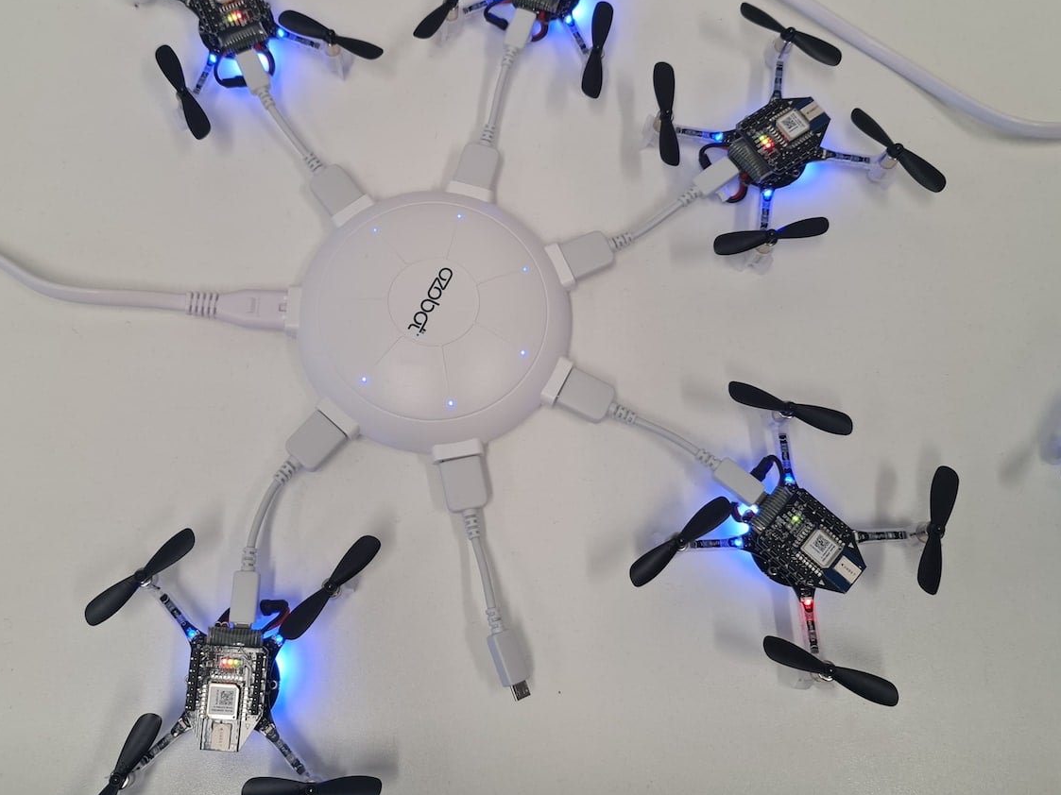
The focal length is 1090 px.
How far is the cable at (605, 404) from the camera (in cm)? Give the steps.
Edge pixels: (549, 379), (764, 487)
True span ≈ 9.1 cm
Span in the image = sqrt((764 - 549)^2 + (487 - 379)^2) = 241 px
Distance from the camera = focal length * true span / span in the image = 1090 * 9.1 / 241 = 41.2 cm
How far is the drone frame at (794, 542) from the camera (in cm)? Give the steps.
Edge pixels: (631, 564), (898, 699)
True span ≈ 10.9 cm
Span in the image = sqrt((898 - 631)^2 + (699 - 564)^2) = 299 px
Distance from the camera = focal length * true span / span in the image = 1090 * 10.9 / 299 = 39.7 cm
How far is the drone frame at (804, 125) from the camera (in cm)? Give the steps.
Edge pixels: (655, 66), (946, 183)
True span ≈ 12.9 cm
Span in the image = sqrt((946 - 655)^2 + (183 - 66)^2) = 314 px
Distance from the camera = focal length * true span / span in the image = 1090 * 12.9 / 314 = 44.8 cm
